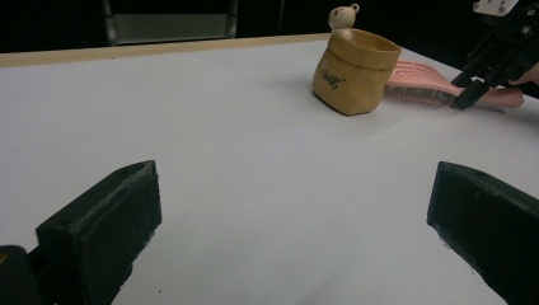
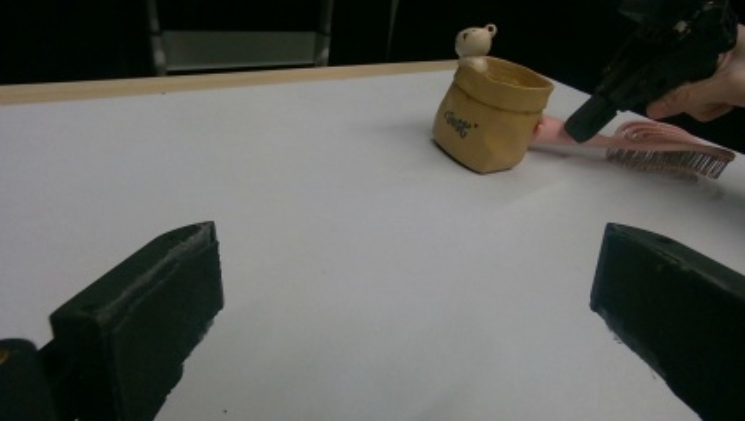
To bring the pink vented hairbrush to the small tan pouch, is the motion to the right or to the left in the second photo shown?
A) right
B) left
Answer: B) left
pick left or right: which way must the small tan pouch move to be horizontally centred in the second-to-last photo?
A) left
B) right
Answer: A) left
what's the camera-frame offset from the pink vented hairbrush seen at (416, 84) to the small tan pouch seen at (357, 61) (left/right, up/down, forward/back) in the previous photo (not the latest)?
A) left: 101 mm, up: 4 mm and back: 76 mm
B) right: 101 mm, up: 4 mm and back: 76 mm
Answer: A) left: 101 mm, up: 4 mm and back: 76 mm
